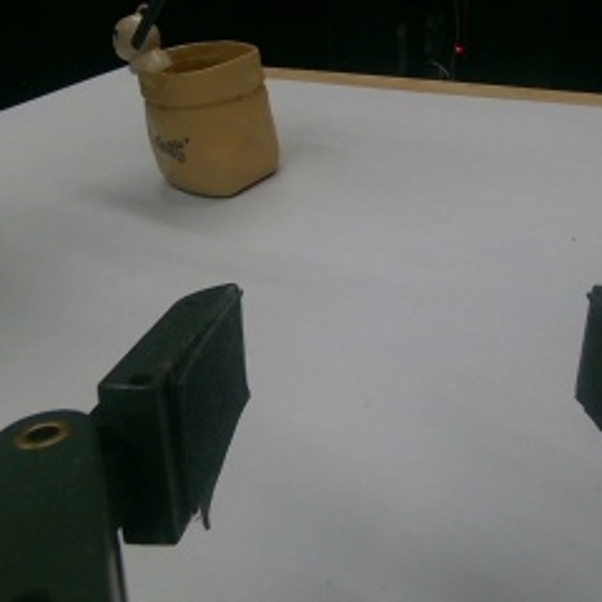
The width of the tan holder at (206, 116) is 2.9 inches.
